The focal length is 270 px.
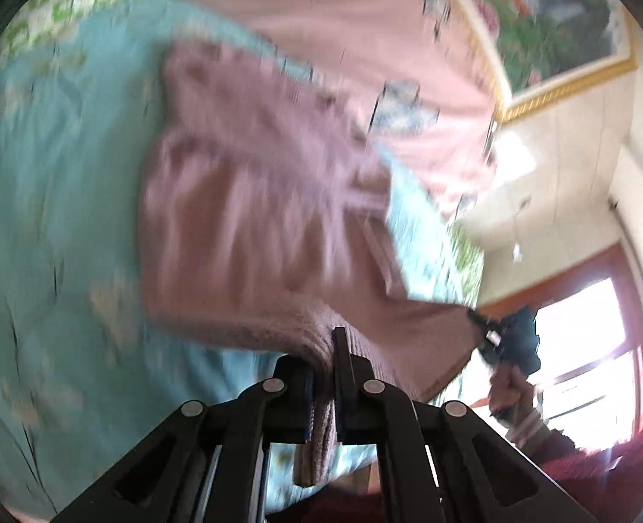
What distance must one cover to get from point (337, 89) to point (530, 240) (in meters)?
2.28

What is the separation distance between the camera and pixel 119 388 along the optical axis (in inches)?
5.29

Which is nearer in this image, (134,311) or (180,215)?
(134,311)

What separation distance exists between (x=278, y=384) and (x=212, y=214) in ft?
0.66

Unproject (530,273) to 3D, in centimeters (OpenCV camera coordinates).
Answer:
(182.8, 8.9, 180.7)

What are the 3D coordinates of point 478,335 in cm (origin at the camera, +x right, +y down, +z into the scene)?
(25.2, 11.7, 36.3)

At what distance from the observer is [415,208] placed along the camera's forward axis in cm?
73.4

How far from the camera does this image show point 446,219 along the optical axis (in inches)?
40.25

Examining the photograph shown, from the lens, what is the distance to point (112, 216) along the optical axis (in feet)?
0.55

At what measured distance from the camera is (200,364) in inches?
7.52

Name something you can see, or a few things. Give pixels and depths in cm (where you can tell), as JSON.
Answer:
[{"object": "light blue patterned bedsheet", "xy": [58, 183]}, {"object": "bright window", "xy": [588, 347]}, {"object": "small pink knitted garment", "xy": [260, 200], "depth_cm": 30.2}]

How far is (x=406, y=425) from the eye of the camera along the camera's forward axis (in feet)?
0.20

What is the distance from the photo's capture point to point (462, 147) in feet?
2.43

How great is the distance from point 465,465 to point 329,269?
12.29 inches

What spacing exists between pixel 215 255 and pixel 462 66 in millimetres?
750

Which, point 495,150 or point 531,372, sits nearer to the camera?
point 531,372

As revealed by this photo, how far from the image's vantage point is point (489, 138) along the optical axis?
2.507 feet

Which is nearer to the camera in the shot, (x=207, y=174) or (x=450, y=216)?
(x=207, y=174)
